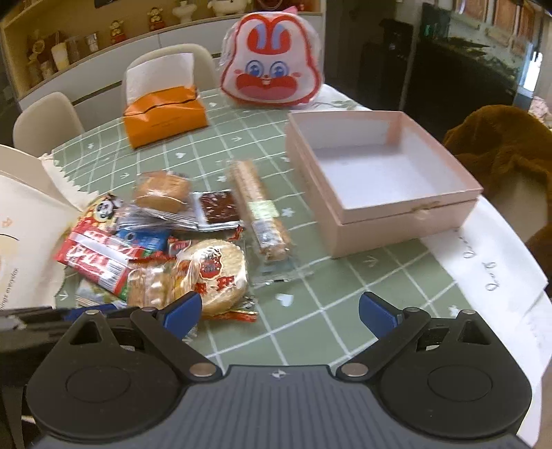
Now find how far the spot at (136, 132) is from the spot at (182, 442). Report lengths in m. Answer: 0.483
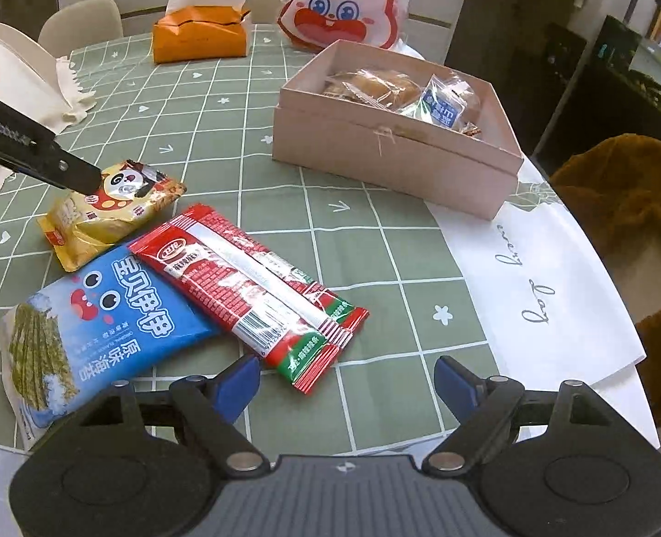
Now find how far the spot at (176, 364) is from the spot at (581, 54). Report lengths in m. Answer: 2.461
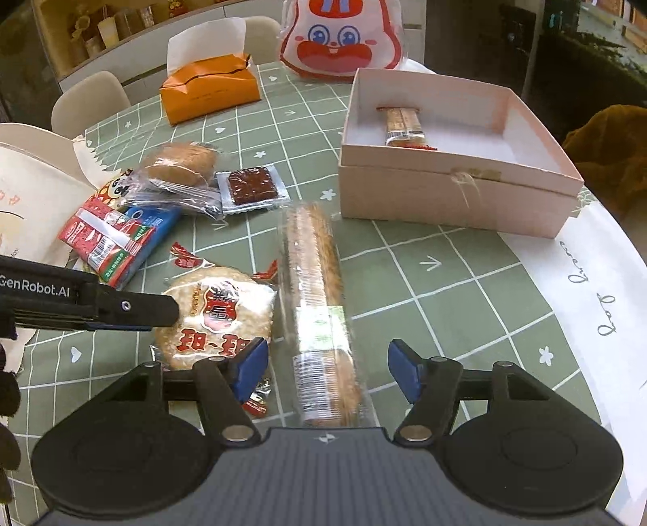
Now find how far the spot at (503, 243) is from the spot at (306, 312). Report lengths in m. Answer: 0.172
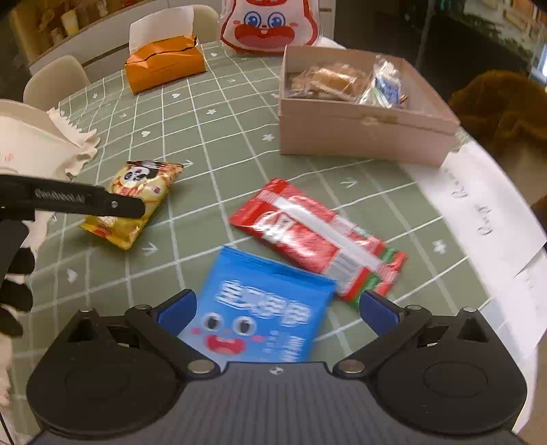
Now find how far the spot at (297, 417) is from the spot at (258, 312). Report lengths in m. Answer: 0.128
